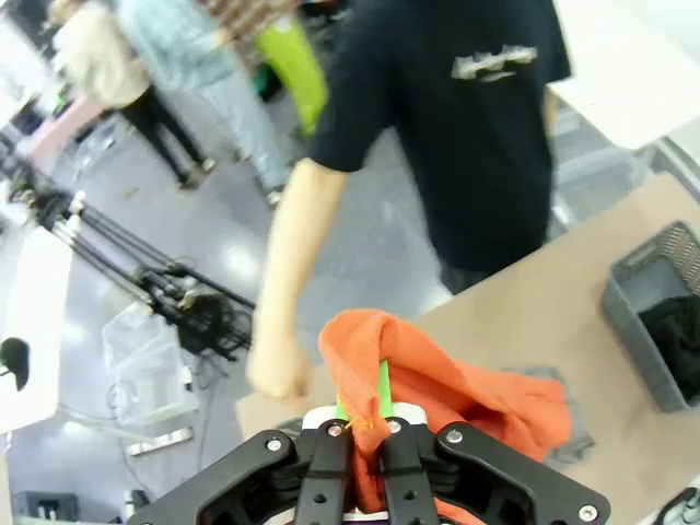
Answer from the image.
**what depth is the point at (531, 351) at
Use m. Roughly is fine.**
It's 0.7 m away.

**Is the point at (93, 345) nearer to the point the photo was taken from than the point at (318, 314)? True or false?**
false

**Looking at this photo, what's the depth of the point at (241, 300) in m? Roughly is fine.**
That's 1.8 m.

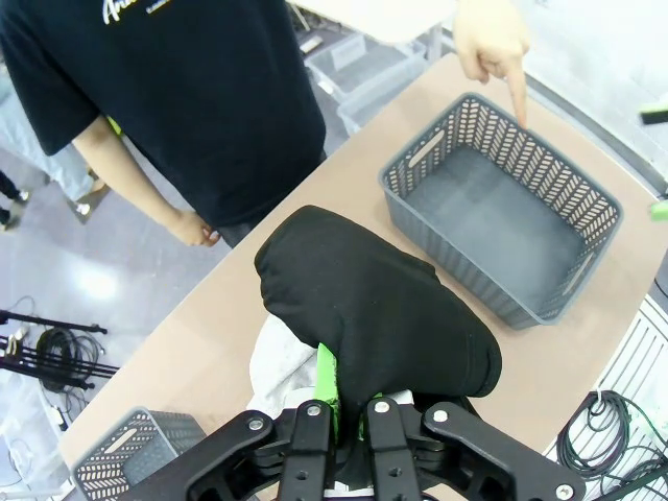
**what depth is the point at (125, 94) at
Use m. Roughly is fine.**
It's 0.4 m away.

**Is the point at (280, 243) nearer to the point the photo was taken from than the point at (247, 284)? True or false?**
true

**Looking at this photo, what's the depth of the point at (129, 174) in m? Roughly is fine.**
That's 0.6 m.

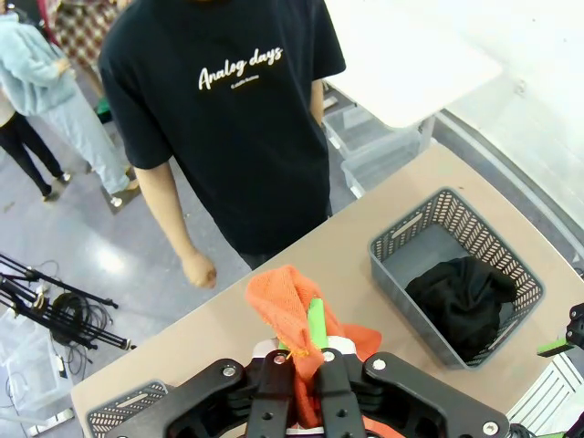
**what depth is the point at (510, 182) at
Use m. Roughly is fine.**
It's 1.7 m away.

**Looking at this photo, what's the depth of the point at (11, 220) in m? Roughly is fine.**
That's 2.4 m.

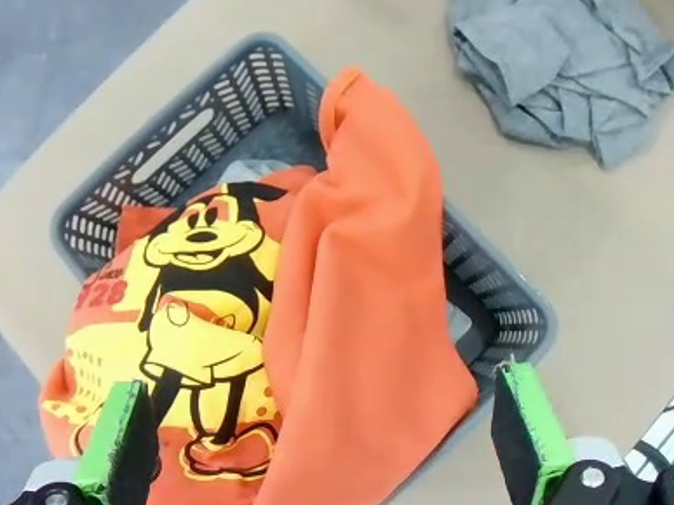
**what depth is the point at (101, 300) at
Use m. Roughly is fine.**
It's 0.4 m away.

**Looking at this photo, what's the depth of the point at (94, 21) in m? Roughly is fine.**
That's 1.5 m.

